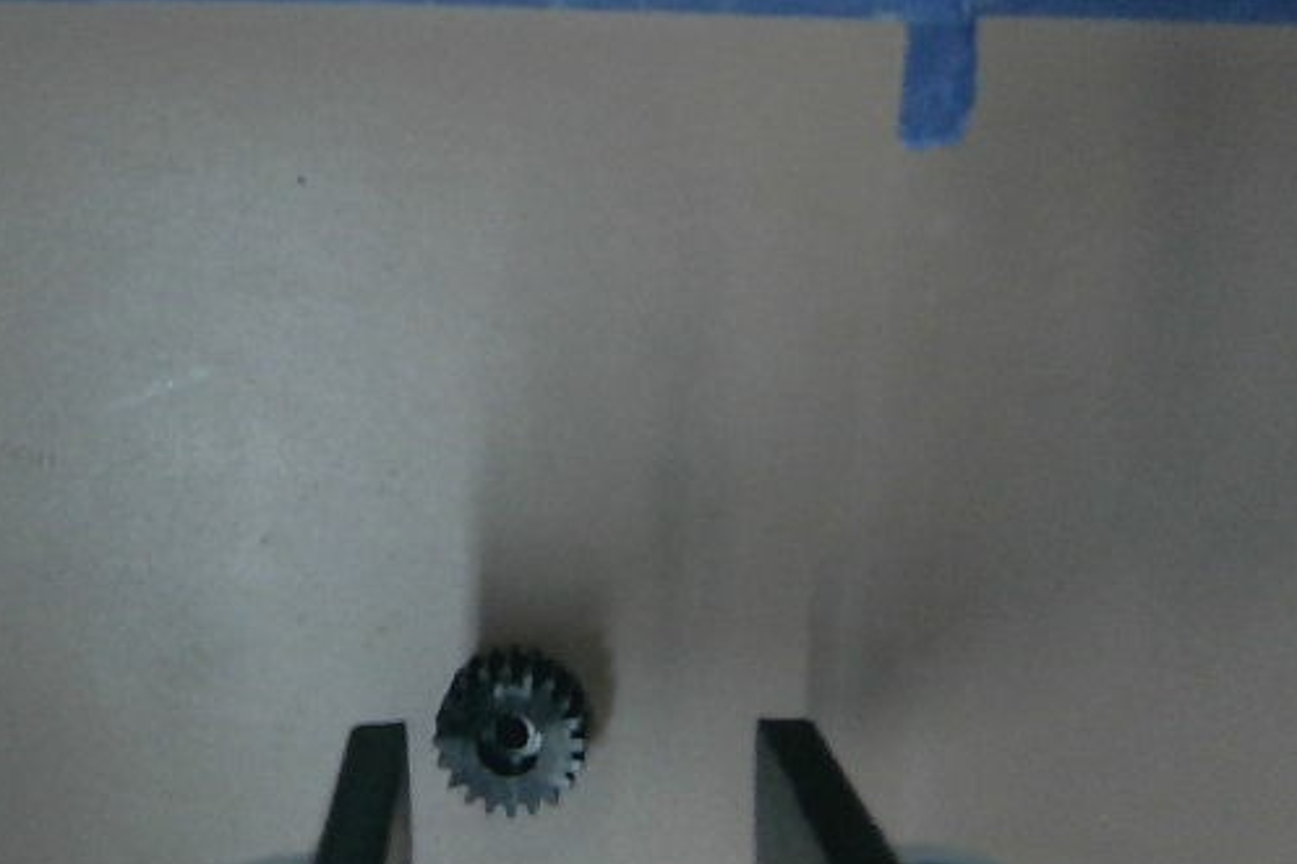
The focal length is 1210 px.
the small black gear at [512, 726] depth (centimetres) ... 17.1
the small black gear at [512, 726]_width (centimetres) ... 2.1
